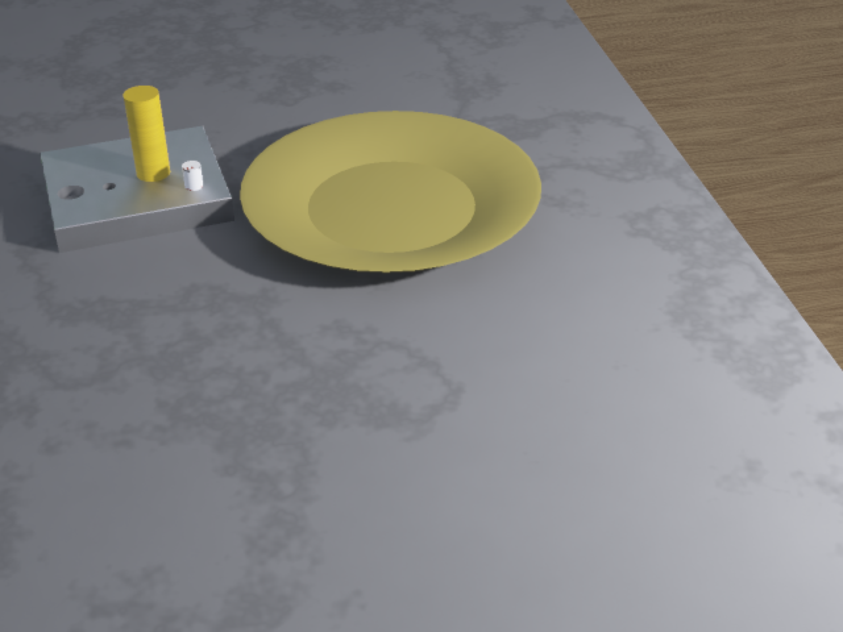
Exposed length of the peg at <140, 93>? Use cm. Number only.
4.9
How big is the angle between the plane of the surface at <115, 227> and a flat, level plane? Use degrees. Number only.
90
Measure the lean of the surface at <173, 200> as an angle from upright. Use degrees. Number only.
89
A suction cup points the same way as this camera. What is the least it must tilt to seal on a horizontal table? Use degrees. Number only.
52
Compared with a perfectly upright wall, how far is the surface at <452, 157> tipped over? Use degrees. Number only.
65
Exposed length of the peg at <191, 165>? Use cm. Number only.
1.3
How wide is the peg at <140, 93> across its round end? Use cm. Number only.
1.9
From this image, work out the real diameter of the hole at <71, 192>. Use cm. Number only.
1.4
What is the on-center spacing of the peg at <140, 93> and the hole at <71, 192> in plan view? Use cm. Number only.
4.6
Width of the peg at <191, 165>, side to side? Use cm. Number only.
1.0
